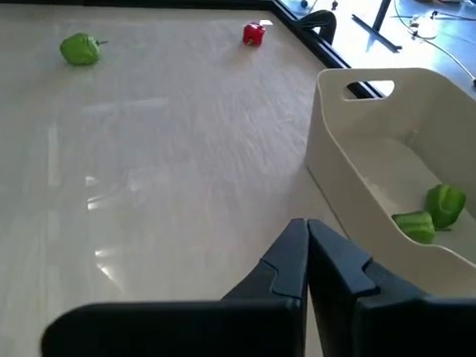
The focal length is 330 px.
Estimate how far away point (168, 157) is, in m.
0.278
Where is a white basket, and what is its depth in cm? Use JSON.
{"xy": [402, 142], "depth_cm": 34.7}
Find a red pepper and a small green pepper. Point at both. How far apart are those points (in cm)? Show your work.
Red pepper: pixel (253, 30), depth ≈ 45.2 cm
Small green pepper: pixel (79, 46), depth ≈ 34.1 cm
Offset in the image plane ≈ 18.7 cm
Depth offset = 45.2 − 34.1 = 11.1 cm
Straight-line distance = √(offset in the image plane² + depth offset²) = √(18.7² + 11.1²) = 21.7 cm
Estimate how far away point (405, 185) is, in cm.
30.3
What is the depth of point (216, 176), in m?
0.273
